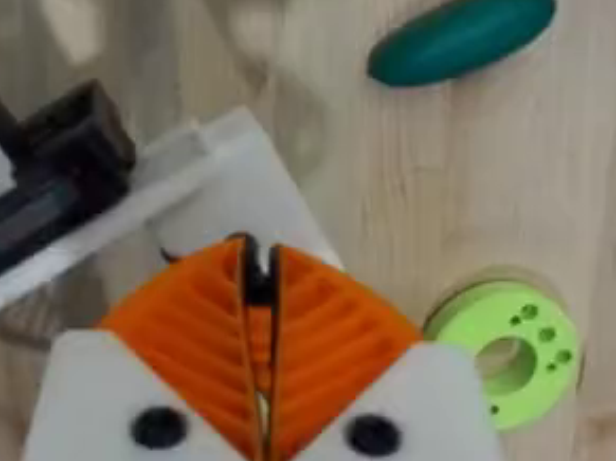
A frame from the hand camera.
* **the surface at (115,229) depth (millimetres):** 188
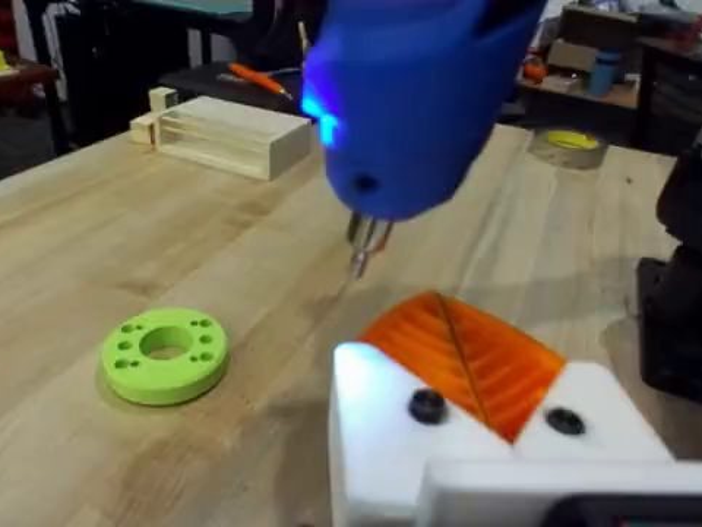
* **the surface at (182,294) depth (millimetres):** 459
